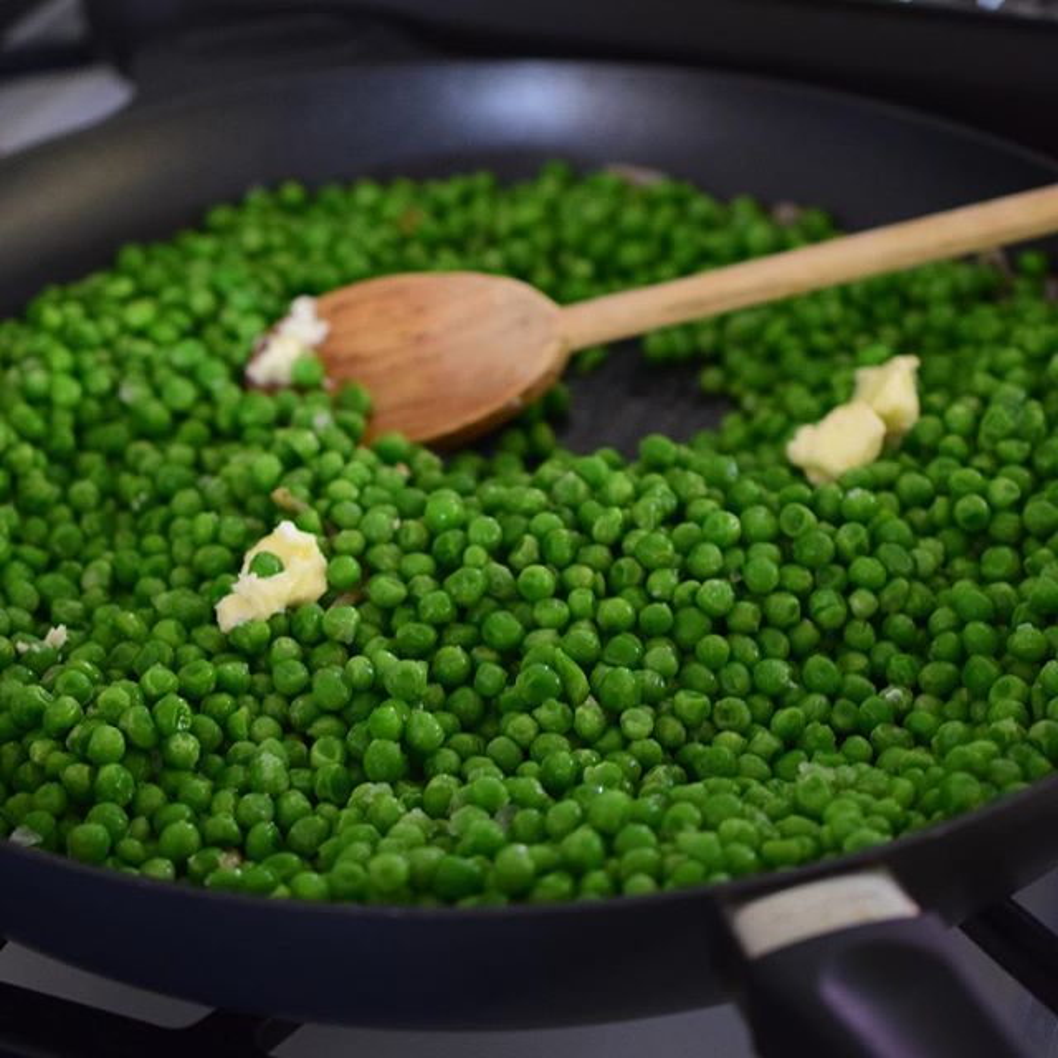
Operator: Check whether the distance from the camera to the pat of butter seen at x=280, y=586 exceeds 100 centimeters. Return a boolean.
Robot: False
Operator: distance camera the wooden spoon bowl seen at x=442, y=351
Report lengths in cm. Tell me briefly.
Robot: Roughly 65.6 centimeters from the viewpoint.
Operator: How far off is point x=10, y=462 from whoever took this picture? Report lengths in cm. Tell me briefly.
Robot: 63.3 centimeters, roughly.
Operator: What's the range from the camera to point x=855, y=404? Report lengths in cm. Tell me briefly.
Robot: 62.3 centimeters or so.
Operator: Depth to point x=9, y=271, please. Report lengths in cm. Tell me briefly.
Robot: 69.2 centimeters from the camera.
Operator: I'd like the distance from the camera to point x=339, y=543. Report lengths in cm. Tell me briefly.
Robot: Somewhere near 59.0 centimeters.
